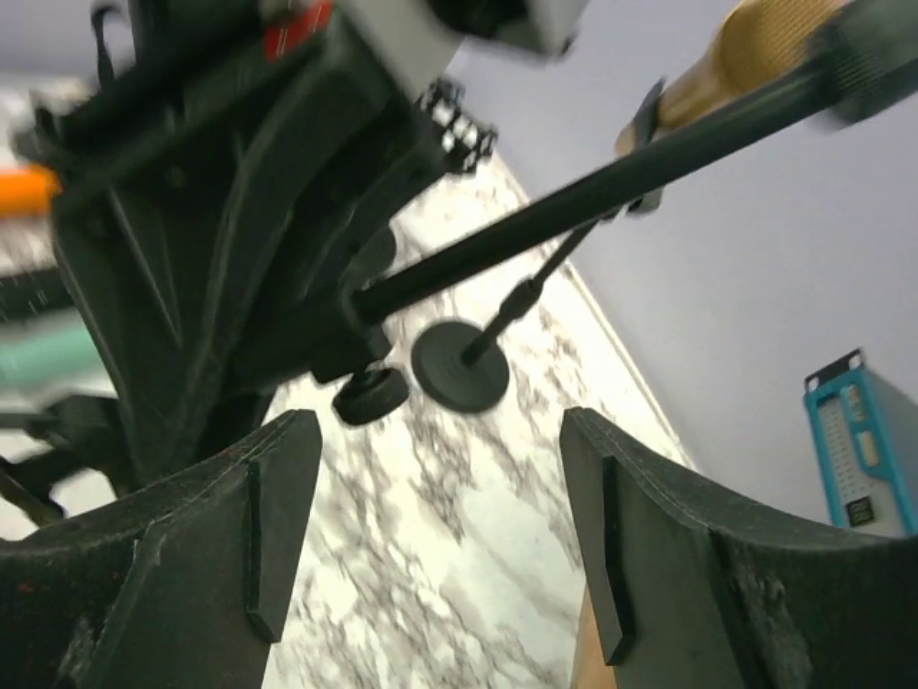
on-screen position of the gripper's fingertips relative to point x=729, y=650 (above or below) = above
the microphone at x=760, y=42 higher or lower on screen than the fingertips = higher
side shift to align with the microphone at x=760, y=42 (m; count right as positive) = 0.131
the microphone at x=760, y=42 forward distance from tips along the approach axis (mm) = 164
